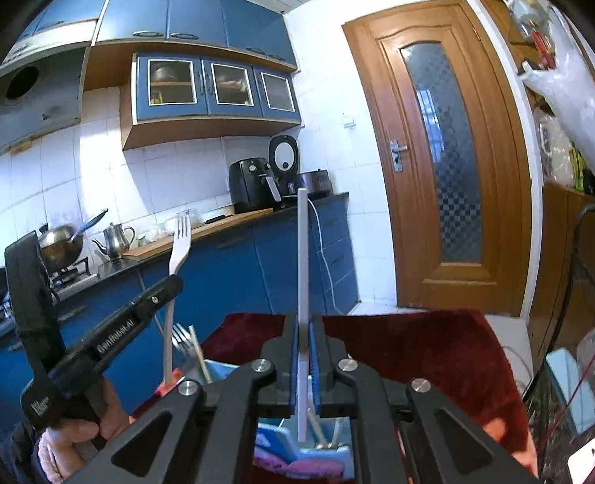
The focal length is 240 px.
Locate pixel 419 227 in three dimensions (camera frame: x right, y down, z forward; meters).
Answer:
(0.688, -0.089, 1.224)

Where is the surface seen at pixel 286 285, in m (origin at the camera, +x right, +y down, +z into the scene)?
(-0.050, 0.200, 1.082)

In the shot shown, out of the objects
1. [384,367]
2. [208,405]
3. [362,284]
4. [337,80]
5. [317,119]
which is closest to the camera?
[208,405]

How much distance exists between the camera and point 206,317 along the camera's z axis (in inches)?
30.15

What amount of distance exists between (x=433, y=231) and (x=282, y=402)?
135.6 cm

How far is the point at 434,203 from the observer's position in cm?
113.3

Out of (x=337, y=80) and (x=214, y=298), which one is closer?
(x=214, y=298)

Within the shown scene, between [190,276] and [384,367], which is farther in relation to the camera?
[190,276]

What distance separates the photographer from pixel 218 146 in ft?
4.44

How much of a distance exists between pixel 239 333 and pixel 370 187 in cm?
118.1

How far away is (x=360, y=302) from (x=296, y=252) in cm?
79.4

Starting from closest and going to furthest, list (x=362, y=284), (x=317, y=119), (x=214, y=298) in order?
(x=214, y=298) → (x=317, y=119) → (x=362, y=284)

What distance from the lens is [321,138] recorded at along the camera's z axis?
1462 millimetres

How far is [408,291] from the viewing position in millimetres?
1366

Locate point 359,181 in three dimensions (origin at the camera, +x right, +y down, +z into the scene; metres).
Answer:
(0.379, -0.375, 1.401)

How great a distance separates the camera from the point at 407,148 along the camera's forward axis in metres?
1.13

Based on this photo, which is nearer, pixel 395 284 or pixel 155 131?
pixel 155 131

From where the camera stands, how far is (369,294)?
5.214 feet

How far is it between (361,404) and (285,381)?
0.089 feet

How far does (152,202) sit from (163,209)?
0.07 meters

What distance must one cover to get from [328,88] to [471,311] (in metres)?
1.48

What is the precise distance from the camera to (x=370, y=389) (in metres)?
0.06

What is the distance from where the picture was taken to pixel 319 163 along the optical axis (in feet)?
5.04
